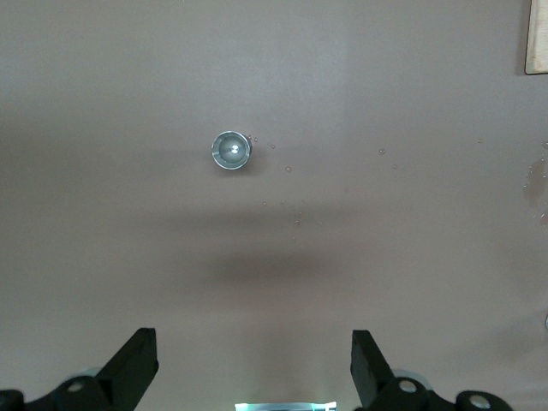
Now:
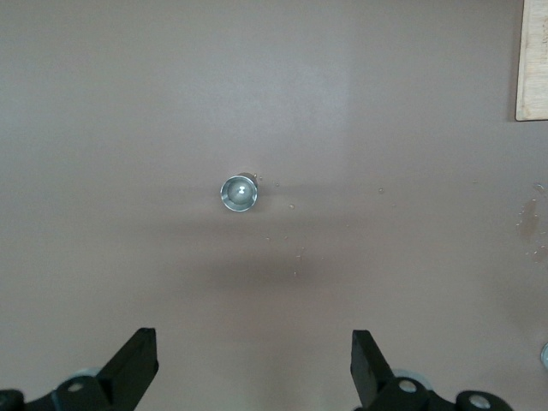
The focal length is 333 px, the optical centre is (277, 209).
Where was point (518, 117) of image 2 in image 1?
[528, 70]
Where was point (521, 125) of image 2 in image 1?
[531, 78]
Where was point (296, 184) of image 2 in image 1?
[293, 145]
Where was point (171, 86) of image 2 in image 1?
[159, 42]
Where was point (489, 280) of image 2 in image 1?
[494, 245]
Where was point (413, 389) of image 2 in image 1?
on the gripper
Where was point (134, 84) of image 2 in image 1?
[120, 40]
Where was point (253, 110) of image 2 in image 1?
[246, 67]
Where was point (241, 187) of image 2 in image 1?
[234, 147]
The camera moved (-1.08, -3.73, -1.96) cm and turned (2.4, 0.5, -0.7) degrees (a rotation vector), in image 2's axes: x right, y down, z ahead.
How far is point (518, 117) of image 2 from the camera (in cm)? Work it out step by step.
Match in image 1: (528, 70)
Lens distortion: small
Corrected for the turn = (528, 70) rotated by (-2.4, -0.5, 0.7) degrees = (521, 90)
Disparity in y = 90 - 117 = -27 px
Pixels from centre = 90 - 209 = -119 px
Depth = (focal length × move down - pixels from centre × move ahead) / disparity = (333 × (-3.73) - (-119) × (-1.96)) / (-27) = (-1242.09 - 233.24) / (-27) = -1475.33 / (-27) = 54.6 cm
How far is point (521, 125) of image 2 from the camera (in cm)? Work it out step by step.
Match in image 1: (531, 78)
Lens distortion: small
Corrected for the turn = (531, 78) rotated by (-2.4, -0.5, 0.7) degrees = (524, 98)
Disparity in y = 98 - 125 = -27 px
Pixels from centre = 98 - 209 = -111 px
Depth = (focal length × move down - pixels from centre × move ahead) / disparity = (333 × (-3.73) - (-111) × (-1.96)) / (-27) = (-1242.09 - 217.56) / (-27) = -1459.65 / (-27) = 54.1 cm
